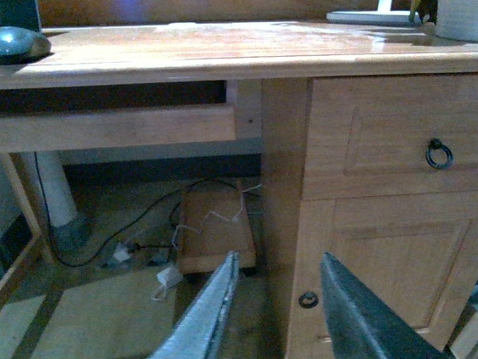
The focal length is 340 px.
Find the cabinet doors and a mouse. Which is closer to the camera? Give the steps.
Cabinet doors: pixel (401, 176), depth ≈ 53.1 cm
Mouse: pixel (13, 42), depth ≈ 39.6 cm
Comparison: 39.6 < 53.1
Closer to the camera: mouse
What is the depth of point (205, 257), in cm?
104.7
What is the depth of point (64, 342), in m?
0.91
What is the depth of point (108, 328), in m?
0.94
